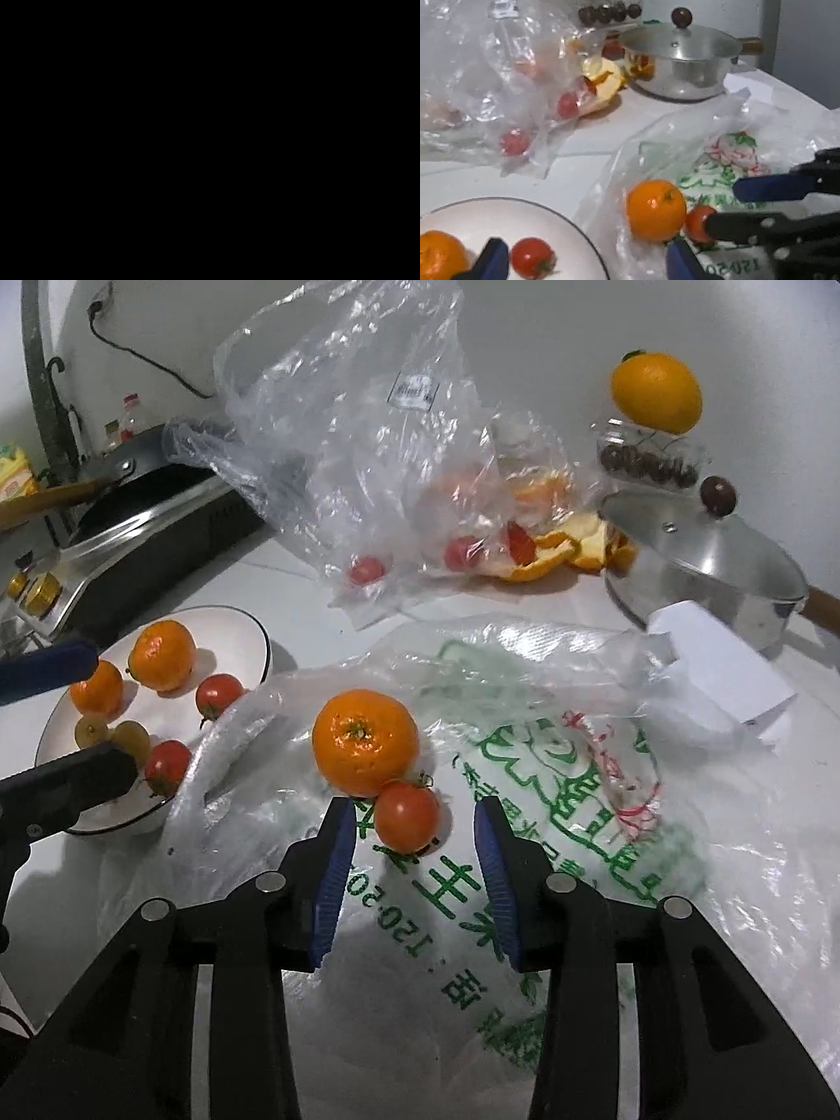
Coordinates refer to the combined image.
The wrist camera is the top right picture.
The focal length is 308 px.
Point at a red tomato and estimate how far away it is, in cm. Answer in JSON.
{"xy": [696, 223], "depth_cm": 19.7}
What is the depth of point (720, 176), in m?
0.25
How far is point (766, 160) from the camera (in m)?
0.26
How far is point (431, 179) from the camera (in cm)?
29.8
